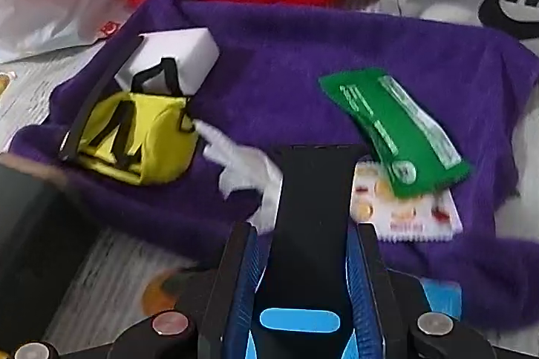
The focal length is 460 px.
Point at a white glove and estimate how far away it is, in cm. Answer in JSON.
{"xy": [249, 170], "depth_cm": 27.4}
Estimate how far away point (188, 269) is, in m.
0.264
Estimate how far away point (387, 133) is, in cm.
29.4
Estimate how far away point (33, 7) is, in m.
0.401
